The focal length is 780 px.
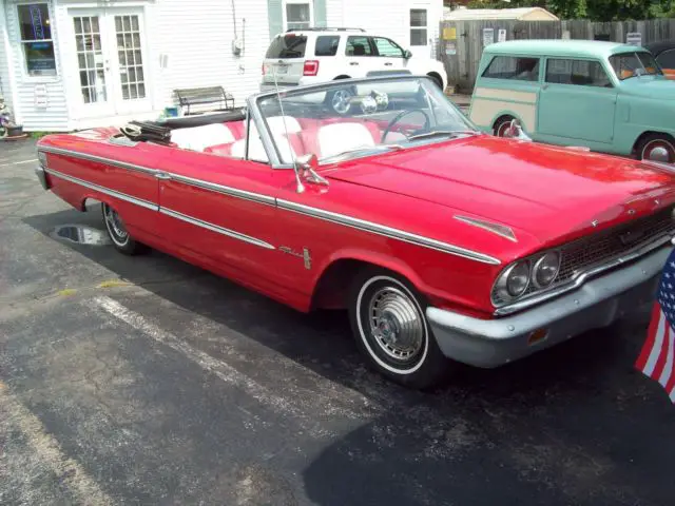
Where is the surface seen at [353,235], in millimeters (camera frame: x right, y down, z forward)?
(85, -90, 4020)

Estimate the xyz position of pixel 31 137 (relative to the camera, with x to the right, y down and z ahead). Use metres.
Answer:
(-5.97, -2.25, 15.13)

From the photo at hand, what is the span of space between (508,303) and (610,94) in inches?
287

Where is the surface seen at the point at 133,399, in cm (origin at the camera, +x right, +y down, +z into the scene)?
(-111, 79, 421)

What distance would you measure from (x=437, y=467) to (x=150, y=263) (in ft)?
12.7

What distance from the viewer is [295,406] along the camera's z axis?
159 inches

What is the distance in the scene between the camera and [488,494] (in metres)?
3.22

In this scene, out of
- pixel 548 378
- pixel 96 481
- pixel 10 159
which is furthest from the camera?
pixel 10 159

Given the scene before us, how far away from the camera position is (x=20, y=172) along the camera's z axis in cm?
1132

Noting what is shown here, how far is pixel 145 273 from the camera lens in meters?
6.34

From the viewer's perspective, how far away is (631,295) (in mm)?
3926

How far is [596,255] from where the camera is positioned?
391cm

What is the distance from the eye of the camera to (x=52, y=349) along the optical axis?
16.1 feet

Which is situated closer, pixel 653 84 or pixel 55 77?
pixel 653 84

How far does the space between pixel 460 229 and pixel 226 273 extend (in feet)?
6.74

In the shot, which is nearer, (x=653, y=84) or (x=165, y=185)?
(x=165, y=185)

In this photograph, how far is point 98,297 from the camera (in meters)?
5.82

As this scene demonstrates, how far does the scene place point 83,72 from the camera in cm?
1513

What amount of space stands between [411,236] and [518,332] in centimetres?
68

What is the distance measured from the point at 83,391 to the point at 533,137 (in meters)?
8.23

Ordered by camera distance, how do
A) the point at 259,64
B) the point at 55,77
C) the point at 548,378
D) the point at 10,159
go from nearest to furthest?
the point at 548,378, the point at 10,159, the point at 55,77, the point at 259,64

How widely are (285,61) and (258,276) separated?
12.1 meters
